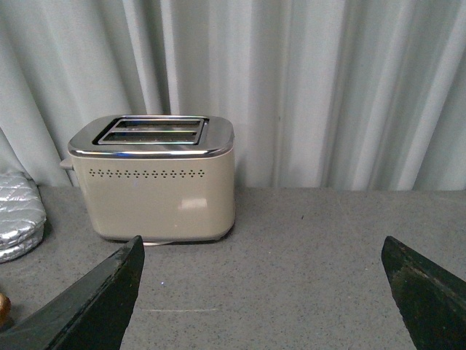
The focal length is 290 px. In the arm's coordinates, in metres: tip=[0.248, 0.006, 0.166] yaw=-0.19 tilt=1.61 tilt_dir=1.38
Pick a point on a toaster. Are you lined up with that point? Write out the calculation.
Toaster: pixel (154, 177)
Going straight down, the gripper lands: below the picture
Offset right in the picture ≈ -0.127 m
Offset up in the picture ≈ 0.293 m
Picture right, in the arm's axes = (cos(yaw), sin(yaw)) = (cos(-0.19), sin(-0.19)) = (0.982, -0.189)
Picture up, in the arm's axes = (-sin(yaw), cos(yaw)) = (0.189, 0.982)
Move = offset right × picture right + offset up × picture up = -0.127 × (0.982, -0.189) + 0.293 × (0.189, 0.982) = (-0.069, 0.312) m
New position = tip + move = (0.248, 0.006) + (-0.069, 0.312) = (0.179, 0.318) m
Distance to move = √((-0.069)² + 0.312²) = 0.320 m
Lined up (within 0.02 m)? 0.320 ≥ 0.02, so no
